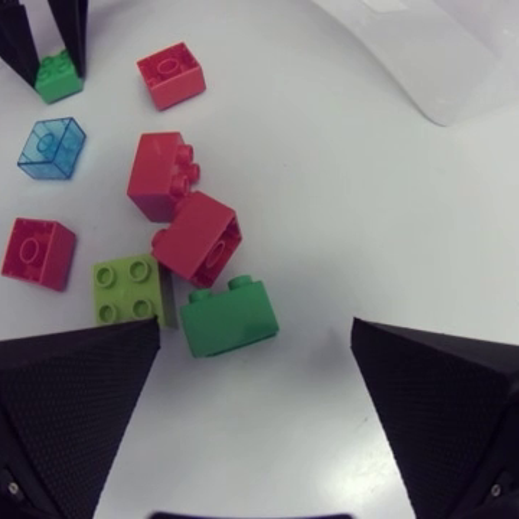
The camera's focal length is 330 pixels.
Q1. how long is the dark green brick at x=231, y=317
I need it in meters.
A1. 0.03 m

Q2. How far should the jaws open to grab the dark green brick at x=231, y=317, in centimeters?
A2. 2 cm

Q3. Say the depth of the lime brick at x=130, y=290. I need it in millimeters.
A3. 128 mm

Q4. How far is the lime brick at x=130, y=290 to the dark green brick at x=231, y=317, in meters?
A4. 0.05 m

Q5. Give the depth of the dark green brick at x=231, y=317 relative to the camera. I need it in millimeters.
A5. 114 mm

